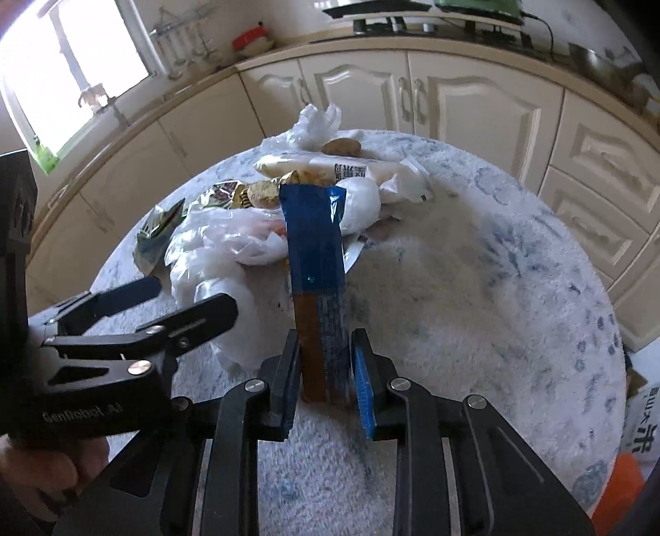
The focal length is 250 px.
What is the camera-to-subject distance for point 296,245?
95 millimetres

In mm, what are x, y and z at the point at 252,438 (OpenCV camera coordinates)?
(-21, 49, 61)

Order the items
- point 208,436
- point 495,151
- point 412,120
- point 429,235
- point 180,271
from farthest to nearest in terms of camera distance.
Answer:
1. point 412,120
2. point 495,151
3. point 429,235
4. point 180,271
5. point 208,436

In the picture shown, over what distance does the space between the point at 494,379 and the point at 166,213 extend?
274 millimetres

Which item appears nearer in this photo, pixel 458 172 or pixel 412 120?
pixel 458 172

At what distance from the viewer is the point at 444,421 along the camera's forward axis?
0.062 metres

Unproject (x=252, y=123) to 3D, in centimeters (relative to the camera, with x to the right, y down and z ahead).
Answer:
(-34.9, -72.0, 106.0)

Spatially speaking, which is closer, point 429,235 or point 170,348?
point 170,348

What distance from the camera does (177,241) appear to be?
0.163 meters

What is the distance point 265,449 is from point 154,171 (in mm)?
1107

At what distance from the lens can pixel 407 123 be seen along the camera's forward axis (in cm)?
63.8

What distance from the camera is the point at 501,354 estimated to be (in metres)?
0.109

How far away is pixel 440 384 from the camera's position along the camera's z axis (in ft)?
0.365

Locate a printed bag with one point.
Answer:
[642,416]

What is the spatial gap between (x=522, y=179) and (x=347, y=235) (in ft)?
2.242

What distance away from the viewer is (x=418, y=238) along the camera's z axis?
164mm

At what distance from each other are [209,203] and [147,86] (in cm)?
154.3

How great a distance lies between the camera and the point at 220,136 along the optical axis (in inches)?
38.50
